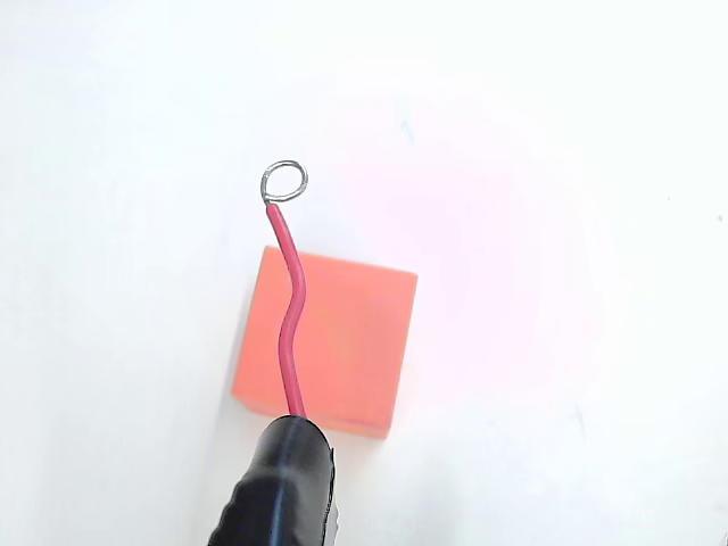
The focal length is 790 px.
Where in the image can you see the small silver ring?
(284, 181)

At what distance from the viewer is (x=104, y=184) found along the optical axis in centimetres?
29.7

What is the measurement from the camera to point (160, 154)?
30.2cm

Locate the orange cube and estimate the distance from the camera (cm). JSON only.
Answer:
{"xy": [353, 341], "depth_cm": 23.7}

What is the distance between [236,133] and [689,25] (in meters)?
0.222

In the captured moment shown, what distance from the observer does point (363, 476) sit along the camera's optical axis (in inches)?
10.59

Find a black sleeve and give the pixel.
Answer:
(284,484)

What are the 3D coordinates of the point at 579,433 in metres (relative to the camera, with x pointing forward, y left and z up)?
(0.278, -0.072, -0.058)

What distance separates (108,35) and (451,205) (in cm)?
17.2

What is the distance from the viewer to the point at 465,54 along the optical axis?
32.3 cm

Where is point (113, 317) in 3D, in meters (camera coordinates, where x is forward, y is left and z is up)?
(0.281, 0.103, -0.016)

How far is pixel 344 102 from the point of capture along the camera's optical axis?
12.30 inches

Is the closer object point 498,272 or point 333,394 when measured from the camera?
point 333,394

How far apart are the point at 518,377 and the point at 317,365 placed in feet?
0.278

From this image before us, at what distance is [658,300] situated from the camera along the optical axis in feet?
0.968

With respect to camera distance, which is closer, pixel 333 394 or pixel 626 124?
pixel 333 394

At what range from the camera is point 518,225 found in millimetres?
301

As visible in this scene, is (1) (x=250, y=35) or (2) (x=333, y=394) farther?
(1) (x=250, y=35)

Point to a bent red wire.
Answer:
[291,330]

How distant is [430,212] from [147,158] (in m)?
0.116

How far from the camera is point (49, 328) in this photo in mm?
278
